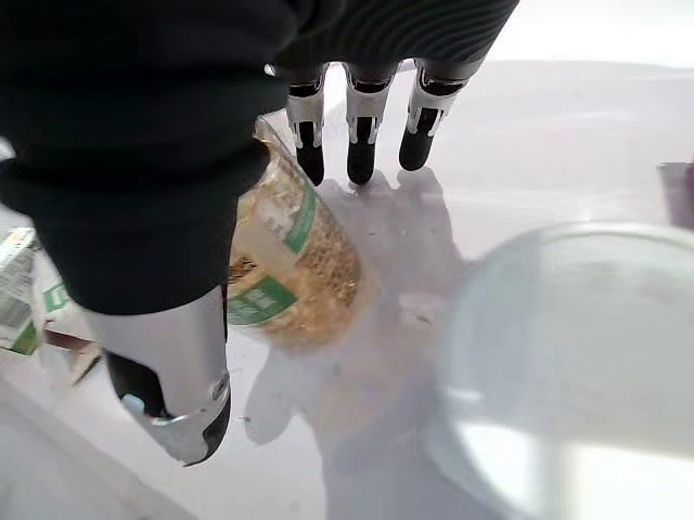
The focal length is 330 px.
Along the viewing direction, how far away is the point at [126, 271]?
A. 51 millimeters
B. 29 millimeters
A. 51 millimeters
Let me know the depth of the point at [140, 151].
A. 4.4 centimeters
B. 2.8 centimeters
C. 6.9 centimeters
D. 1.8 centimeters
A. 4.4 centimeters
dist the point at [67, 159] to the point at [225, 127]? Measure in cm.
2.0 centimeters.
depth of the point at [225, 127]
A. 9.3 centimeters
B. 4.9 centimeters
B. 4.9 centimeters
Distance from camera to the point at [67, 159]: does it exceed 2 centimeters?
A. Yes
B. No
A. Yes
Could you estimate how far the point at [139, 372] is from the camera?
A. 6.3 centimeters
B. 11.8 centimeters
A. 6.3 centimeters
